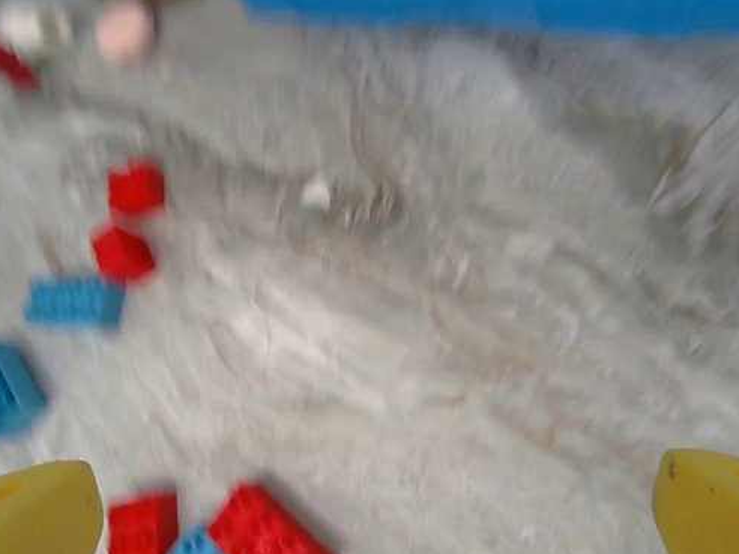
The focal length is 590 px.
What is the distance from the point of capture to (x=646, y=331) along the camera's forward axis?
10.90 inches

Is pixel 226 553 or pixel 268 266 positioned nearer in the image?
pixel 226 553

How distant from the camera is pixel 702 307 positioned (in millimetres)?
271

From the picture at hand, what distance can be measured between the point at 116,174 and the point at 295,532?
0.858 ft

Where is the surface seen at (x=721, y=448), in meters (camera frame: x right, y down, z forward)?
(0.152, 0.074, 0.253)

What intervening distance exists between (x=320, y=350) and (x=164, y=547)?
0.132 m

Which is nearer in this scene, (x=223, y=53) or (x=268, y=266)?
(x=268, y=266)

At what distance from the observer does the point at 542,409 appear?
28.3cm

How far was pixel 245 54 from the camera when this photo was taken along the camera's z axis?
41.8 centimetres

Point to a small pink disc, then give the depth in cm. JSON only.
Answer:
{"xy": [120, 27], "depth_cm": 44.5}

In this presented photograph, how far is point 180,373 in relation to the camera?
0.358m

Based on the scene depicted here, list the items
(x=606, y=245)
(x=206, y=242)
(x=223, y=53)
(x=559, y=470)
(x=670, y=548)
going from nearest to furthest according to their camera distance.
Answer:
(x=670, y=548) → (x=559, y=470) → (x=606, y=245) → (x=206, y=242) → (x=223, y=53)

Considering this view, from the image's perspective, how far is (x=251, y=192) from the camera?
37.9 cm

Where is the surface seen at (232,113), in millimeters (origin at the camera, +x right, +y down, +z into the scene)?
(-96, -114, 405)

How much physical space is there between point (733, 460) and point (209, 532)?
0.274m

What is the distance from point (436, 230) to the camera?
328 millimetres

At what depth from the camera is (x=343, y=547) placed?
0.295 metres

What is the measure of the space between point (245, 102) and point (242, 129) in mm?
21
